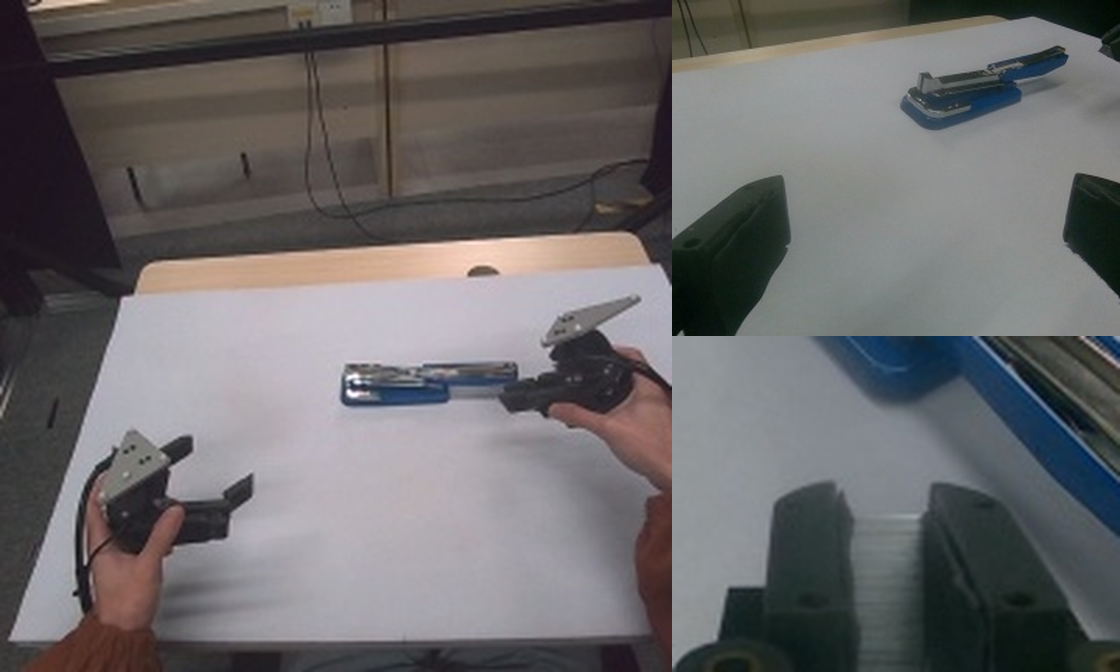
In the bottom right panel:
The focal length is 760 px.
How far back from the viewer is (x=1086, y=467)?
0.15 meters

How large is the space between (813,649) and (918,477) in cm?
11.5

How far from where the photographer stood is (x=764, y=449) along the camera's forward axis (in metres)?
0.19

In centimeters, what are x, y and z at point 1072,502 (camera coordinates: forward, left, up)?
(18.1, -4.0, 0.0)

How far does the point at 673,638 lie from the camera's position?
6.58 inches

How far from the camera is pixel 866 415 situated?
194mm

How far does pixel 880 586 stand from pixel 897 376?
10.4cm

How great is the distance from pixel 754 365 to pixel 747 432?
2.1 centimetres

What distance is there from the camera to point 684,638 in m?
0.17

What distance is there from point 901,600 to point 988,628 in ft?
0.07

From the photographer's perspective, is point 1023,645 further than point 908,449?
No

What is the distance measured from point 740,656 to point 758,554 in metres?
0.11

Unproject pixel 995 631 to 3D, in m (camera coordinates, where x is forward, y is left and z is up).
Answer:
(0.074, -0.009, -0.012)

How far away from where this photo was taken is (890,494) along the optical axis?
7.23 inches

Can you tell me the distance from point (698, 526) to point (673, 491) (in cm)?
1.2

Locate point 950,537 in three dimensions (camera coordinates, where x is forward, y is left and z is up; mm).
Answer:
(89, -6, -4)

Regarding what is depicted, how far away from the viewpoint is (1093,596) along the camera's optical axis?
0.558ft

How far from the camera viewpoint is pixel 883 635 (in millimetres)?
92

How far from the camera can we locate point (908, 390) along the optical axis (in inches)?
7.57
